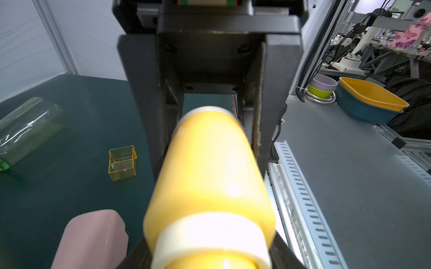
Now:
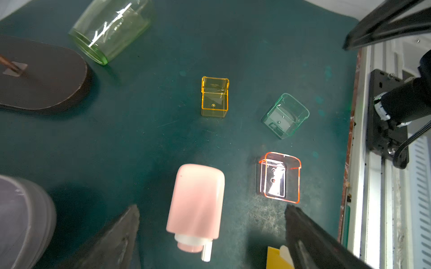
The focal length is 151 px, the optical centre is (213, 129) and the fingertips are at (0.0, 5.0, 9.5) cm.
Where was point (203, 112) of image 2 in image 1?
[112, 177]
